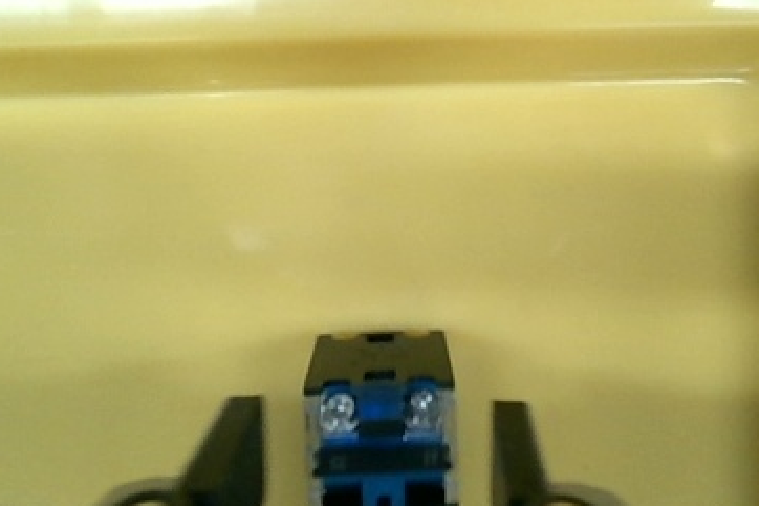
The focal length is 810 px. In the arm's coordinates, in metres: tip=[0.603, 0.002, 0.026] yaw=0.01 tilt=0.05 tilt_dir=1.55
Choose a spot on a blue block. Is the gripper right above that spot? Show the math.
Blue block: pixel (376, 475)
Where the gripper would land: (381, 448)
Gap right in the picture ≈ -0.001 m
Gap up in the picture ≈ -0.002 m
Picture right, in the arm's axes = (cos(yaw), sin(yaw)) = (cos(0.01), sin(0.01)) = (1.000, 0.010)
Picture up, in the arm's axes = (-sin(yaw), cos(yaw)) = (-0.010, 1.000)
Move = gap right × picture right + gap up × picture up = -0.001 × (1.000, 0.010) + (-0.002) × (-0.010, 1.000) = (-0.001, -0.002) m
New position = tip + move = (0.603, 0.002) + (-0.001, -0.002) = (0.602, 0.000) m
Distance to move = √((-0.001)² + (-0.002)²) = 0.002 m
Lined up (within 0.02 m)? 0.002 < 0.02, so yes
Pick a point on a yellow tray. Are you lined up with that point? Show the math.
Yellow tray: pixel (11, 276)
Where the gripper would land: (381, 448)
Gap right in the picture ≈ -0.087 m
Gap up in the picture ≈ 0.031 m
Picture right, in the arm's axes = (cos(yaw), sin(yaw)) = (cos(0.01), sin(0.01)) = (1.000, 0.010)
Picture up, in the arm's axes = (-sin(yaw), cos(yaw)) = (-0.010, 1.000)
Move = gap right × picture right + gap up × picture up = -0.087 × (1.000, 0.010) + 0.031 × (-0.010, 1.000) = (-0.087, 0.030) m
New position = tip + move = (0.603, 0.002) + (-0.087, 0.030) = (0.516, 0.032) m
Distance to move = √((-0.087)² + 0.030²) = 0.092 m
Lined up (within 0.02 m)? 0.092 ≥ 0.02, so no
